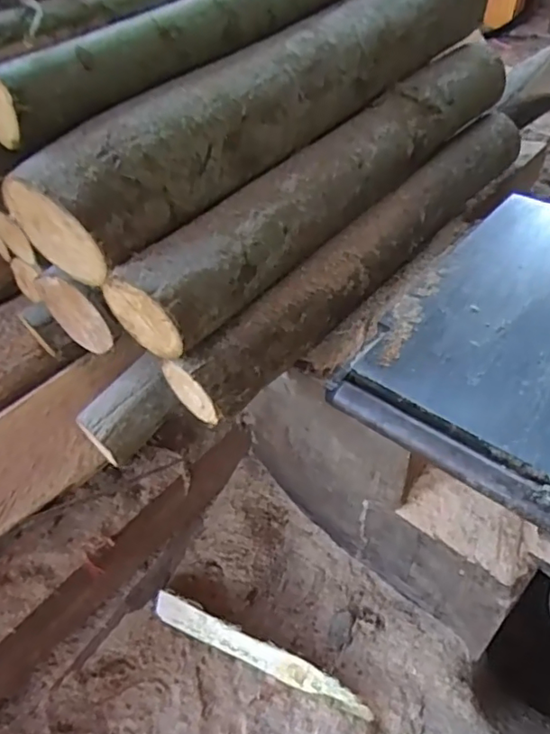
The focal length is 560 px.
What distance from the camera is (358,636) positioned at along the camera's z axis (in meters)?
1.35

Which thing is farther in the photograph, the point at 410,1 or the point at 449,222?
the point at 449,222

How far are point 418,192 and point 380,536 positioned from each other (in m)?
0.76

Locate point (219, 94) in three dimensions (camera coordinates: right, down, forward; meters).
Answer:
(-0.088, -0.433, 0.895)

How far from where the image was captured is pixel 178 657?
133.9cm

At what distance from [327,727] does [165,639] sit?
418 millimetres

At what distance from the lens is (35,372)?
1.16 metres

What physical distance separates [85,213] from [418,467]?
0.78 m

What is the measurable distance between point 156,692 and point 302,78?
132.8 centimetres

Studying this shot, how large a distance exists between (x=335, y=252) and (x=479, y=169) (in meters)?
0.51

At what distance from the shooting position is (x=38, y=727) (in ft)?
4.01

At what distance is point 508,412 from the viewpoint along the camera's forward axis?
0.84 metres

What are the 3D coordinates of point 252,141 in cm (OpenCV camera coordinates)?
(-3.8, -37.6, 93.7)

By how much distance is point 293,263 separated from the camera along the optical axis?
3.276 feet

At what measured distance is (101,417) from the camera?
1029 millimetres

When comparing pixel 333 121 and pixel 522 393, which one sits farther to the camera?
pixel 333 121

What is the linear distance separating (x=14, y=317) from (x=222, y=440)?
1.759 ft

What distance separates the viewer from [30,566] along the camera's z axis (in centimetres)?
116.0

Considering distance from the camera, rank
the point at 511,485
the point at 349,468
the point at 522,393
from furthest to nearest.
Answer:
the point at 349,468
the point at 522,393
the point at 511,485

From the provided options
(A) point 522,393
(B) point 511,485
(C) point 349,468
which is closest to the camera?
(B) point 511,485

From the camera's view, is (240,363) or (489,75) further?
(489,75)

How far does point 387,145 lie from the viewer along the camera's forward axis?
1.10m

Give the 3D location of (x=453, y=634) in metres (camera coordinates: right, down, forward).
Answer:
(0.405, 0.605, 1.277)
